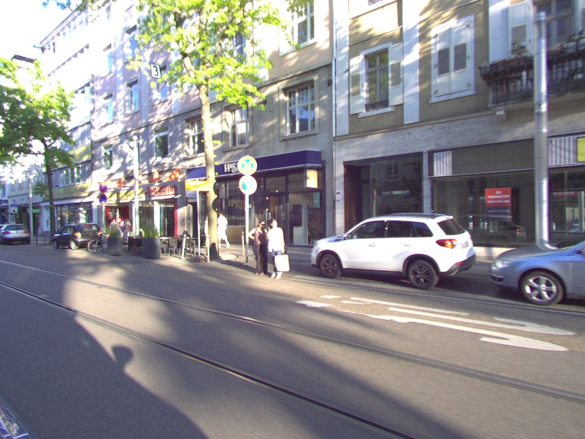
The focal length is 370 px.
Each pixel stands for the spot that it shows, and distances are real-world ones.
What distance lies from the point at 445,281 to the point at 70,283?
9076 millimetres

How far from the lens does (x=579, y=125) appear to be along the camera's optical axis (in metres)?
10.1

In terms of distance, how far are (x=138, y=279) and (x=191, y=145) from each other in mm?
13909

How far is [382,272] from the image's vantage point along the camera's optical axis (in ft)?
29.1

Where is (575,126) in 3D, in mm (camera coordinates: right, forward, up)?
(7662, 10194, 2449)

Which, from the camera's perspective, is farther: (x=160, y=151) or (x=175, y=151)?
(x=160, y=151)

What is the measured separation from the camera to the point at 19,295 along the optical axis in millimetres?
7726

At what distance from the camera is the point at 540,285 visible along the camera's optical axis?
262 inches

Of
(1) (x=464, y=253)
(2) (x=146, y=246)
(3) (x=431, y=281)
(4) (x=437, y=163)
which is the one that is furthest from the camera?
(2) (x=146, y=246)

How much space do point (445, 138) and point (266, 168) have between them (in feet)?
24.2

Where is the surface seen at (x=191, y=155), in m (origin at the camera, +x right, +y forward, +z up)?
(-6.08, 22.28, 3.74)

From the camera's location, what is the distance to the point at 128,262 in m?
14.2

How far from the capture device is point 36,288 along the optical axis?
8597mm

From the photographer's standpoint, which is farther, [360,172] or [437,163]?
[360,172]

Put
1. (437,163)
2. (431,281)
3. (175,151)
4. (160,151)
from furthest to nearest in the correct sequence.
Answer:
(160,151), (175,151), (437,163), (431,281)

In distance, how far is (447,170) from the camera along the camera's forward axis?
12.2m

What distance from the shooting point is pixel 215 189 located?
47.1ft

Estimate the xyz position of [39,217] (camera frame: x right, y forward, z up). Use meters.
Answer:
(-26.42, 38.48, 0.19)

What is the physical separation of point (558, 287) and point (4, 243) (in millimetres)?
32347

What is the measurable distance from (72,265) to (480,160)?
563 inches

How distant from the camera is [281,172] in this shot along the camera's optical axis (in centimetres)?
1724

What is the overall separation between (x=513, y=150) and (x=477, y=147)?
3.26 feet

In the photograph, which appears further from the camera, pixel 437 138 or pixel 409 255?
pixel 437 138
